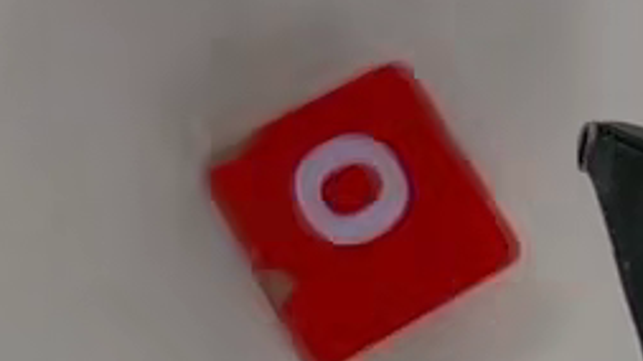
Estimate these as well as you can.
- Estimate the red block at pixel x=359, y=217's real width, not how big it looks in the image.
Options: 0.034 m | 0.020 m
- 0.034 m
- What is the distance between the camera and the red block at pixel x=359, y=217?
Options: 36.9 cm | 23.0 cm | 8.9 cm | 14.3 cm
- 14.3 cm
